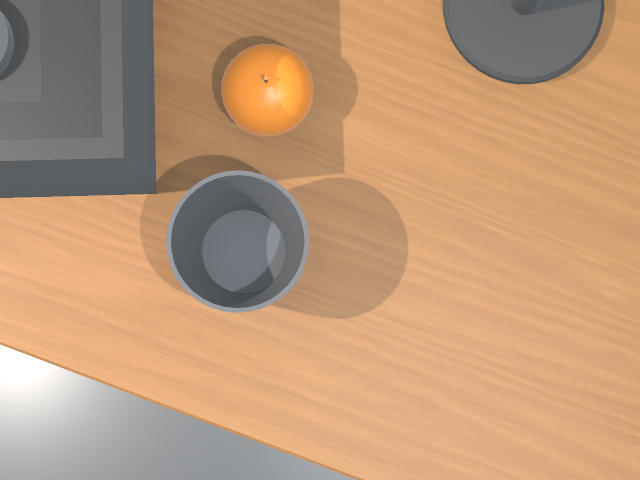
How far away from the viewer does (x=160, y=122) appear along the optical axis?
98.0 centimetres

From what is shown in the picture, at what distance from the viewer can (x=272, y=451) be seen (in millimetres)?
1775

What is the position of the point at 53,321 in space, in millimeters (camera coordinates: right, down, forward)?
(-186, 57, 967)

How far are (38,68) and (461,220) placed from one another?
317 millimetres

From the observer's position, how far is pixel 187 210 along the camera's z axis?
906mm

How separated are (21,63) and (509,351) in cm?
39.9

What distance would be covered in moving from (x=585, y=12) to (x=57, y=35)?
14.68 inches

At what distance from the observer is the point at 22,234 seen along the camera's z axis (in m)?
0.972

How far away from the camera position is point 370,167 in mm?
978

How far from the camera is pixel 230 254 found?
968 mm

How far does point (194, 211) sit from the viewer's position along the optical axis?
3.016 feet

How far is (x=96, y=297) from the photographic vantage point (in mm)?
969

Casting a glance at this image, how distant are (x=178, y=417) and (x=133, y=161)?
0.969 m

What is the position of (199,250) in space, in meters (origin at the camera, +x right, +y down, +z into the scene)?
(-0.083, 0.007, 0.961)

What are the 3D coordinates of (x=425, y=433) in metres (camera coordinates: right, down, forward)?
(0.073, 0.134, 0.962)

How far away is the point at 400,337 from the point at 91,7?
32.0 cm

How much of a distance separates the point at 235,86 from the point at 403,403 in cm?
24.7

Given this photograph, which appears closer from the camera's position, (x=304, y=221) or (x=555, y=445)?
(x=304, y=221)

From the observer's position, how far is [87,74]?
980mm

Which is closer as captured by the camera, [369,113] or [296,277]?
[296,277]

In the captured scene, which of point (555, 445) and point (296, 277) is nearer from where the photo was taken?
point (296, 277)
